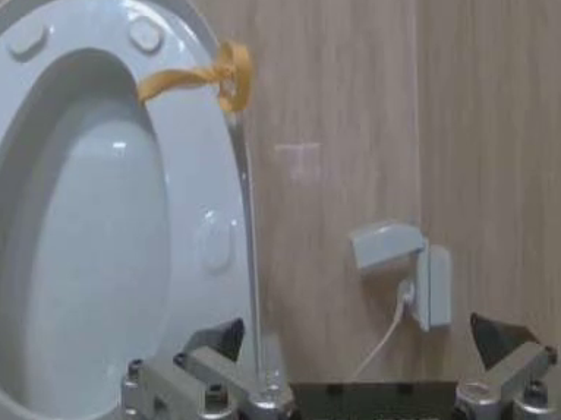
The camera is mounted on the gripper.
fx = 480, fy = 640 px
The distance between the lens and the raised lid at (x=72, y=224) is 58 centimetres.
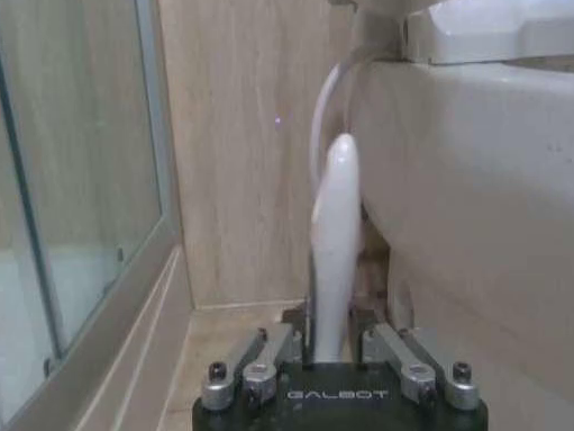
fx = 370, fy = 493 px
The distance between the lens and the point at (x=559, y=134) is 23 centimetres.
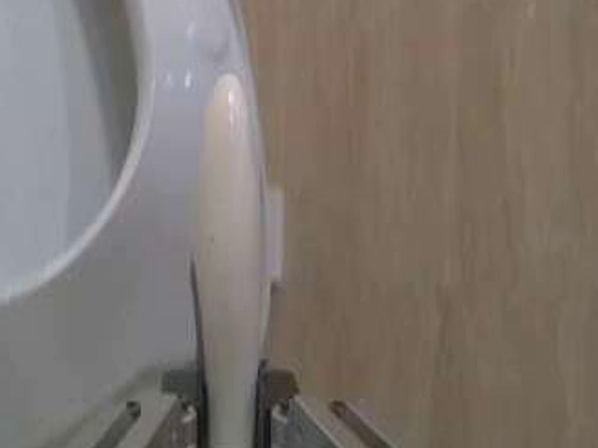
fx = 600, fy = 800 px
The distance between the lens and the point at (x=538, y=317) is 55 centimetres.
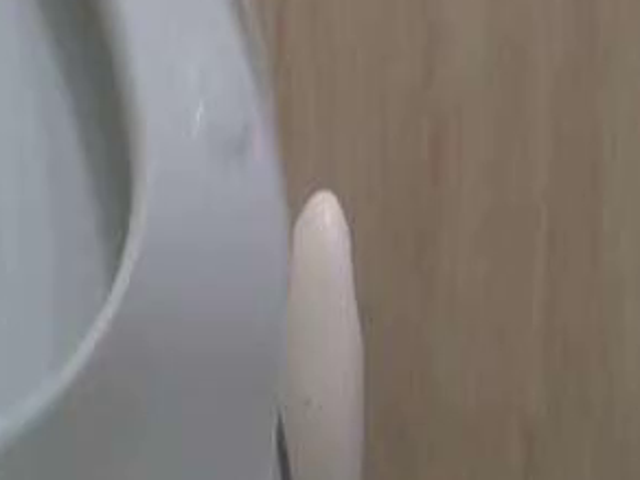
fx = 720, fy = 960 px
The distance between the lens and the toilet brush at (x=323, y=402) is 16 centimetres.
